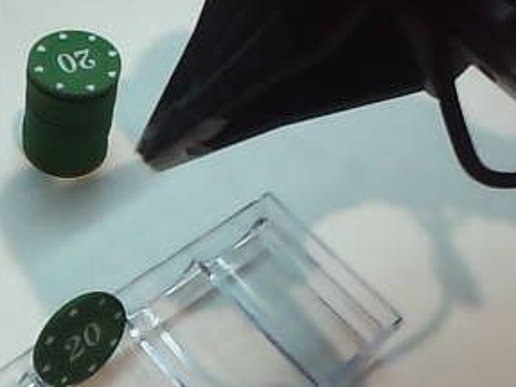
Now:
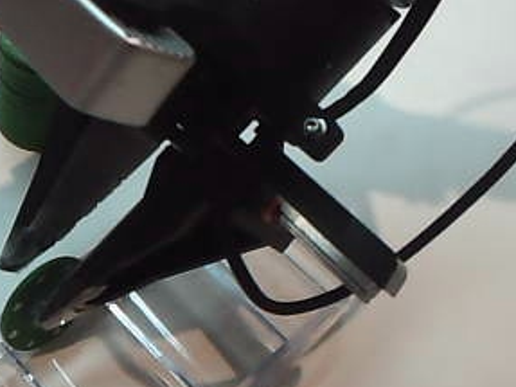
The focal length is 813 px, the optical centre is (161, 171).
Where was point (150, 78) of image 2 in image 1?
moved
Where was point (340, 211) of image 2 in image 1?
moved
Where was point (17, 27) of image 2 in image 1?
moved
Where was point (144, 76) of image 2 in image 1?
moved
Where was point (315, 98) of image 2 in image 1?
moved
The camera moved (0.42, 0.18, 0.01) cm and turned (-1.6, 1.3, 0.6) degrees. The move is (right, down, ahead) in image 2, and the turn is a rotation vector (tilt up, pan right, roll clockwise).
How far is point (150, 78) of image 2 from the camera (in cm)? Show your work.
Match in image 1: it moved, so can't triangulate
Depth ≈ 19.8 cm
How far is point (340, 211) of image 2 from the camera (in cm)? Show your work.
Match in image 1: it moved, so can't triangulate
Depth ≈ 23.4 cm
